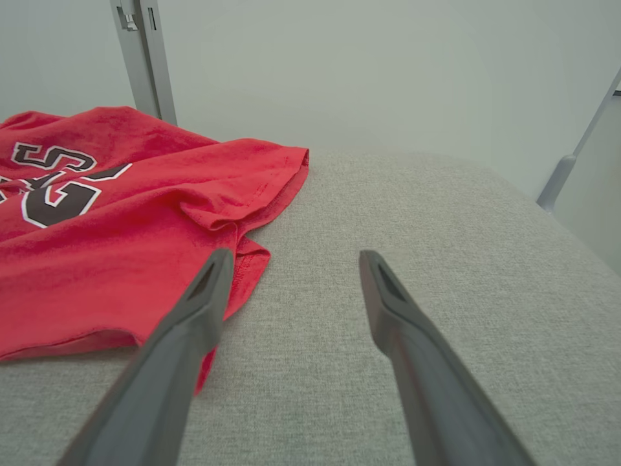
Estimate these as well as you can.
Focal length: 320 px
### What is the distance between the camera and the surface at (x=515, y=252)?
Roughly 0.28 metres.

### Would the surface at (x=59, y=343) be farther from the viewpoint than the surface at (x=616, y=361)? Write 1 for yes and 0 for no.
0

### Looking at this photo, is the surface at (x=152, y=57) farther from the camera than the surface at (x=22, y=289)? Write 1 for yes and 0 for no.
1

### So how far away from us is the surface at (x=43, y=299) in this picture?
Roughly 0.18 metres.

